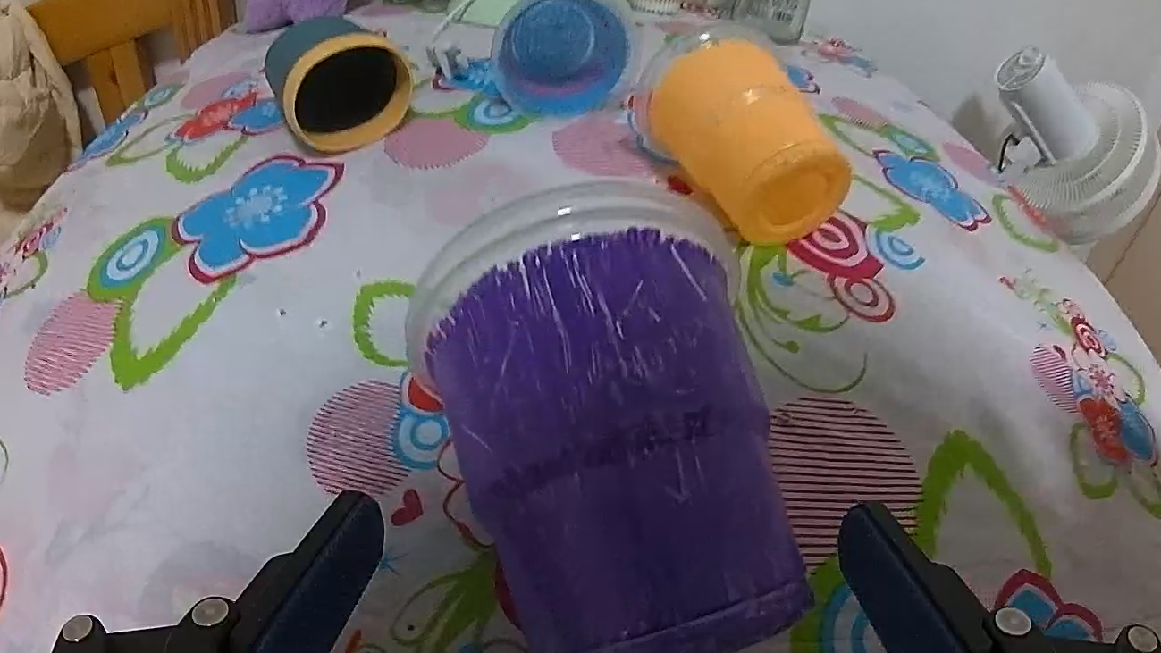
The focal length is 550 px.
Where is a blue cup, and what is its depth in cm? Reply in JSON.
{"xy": [566, 51], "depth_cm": 29.5}
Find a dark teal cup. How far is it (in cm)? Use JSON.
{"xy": [338, 91], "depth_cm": 26.2}
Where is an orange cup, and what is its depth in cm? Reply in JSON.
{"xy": [744, 145], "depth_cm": 19.0}
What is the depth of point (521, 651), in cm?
10.7
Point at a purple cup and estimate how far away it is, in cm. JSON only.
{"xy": [610, 448], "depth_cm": 8.2}
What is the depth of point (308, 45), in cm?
21.4
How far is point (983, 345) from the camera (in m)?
0.194
